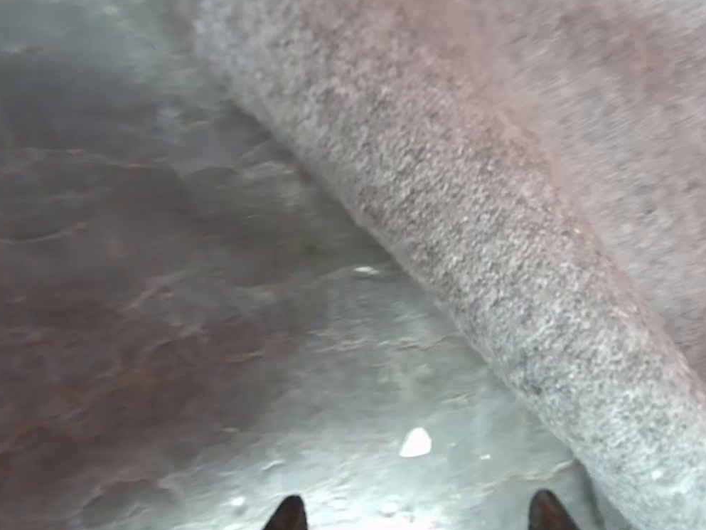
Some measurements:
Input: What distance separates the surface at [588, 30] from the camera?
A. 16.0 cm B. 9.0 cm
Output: A
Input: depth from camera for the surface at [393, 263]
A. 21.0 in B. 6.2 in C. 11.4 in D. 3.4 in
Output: B
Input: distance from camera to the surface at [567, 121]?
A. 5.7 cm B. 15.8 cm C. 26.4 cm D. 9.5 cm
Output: B
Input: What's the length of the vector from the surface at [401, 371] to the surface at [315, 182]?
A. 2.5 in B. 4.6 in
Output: A
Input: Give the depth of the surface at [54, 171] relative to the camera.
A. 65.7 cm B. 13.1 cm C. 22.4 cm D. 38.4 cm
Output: B
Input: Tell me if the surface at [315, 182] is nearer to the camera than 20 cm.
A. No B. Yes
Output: B
